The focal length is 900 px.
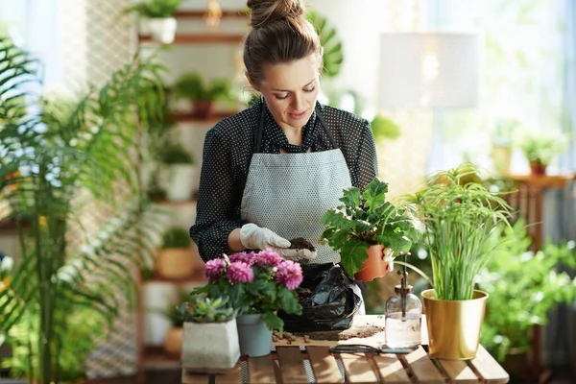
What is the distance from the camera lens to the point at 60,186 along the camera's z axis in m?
3.52

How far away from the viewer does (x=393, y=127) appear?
15.3 feet

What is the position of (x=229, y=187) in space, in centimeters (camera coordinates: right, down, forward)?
(-16, -1, 247)

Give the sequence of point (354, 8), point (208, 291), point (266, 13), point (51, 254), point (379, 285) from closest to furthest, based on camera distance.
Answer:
1. point (208, 291)
2. point (266, 13)
3. point (51, 254)
4. point (379, 285)
5. point (354, 8)

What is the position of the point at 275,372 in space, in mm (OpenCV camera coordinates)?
(-28, 386, 1916)

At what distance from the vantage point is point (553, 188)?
5.12 m

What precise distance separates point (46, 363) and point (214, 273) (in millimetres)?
1967

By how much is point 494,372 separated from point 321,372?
36 centimetres

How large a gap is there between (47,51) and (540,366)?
3359mm

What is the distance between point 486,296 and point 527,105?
337cm

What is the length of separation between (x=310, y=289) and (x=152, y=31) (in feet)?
9.95

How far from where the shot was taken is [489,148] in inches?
201

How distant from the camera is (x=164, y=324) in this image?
17.9ft

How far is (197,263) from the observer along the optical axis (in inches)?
218

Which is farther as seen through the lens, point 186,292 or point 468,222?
point 186,292

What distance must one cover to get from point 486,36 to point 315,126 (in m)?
2.92

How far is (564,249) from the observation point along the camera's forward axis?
14.8 ft

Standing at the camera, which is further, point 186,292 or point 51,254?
point 186,292

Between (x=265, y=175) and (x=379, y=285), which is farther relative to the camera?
(x=379, y=285)

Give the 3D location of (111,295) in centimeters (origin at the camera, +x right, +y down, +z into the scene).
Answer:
(-79, 46, 404)

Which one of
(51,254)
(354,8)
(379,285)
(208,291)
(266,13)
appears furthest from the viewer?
(354,8)

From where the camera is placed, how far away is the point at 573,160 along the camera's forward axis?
508 cm

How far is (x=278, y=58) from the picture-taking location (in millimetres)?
2268
